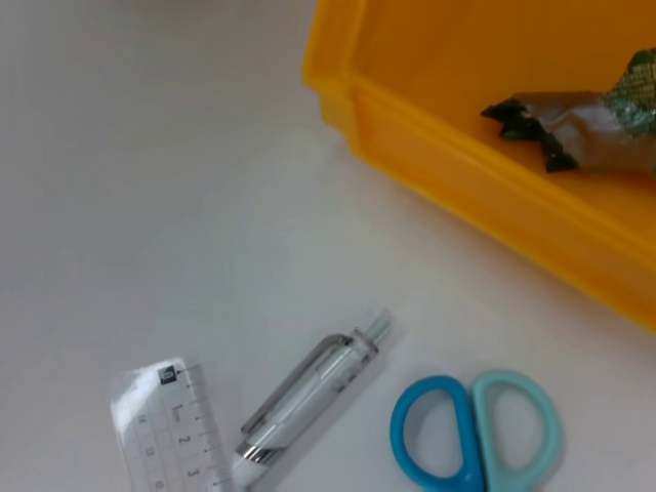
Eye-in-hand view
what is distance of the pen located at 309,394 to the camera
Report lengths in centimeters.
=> Roughly 19.7 centimeters from the viewpoint.
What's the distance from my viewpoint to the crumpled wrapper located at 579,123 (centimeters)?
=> 20.6 centimeters, roughly.
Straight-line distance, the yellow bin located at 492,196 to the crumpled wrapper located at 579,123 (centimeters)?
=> Estimated: 5.7 centimeters.
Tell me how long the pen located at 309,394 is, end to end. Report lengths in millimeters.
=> My estimate is 69 millimeters.
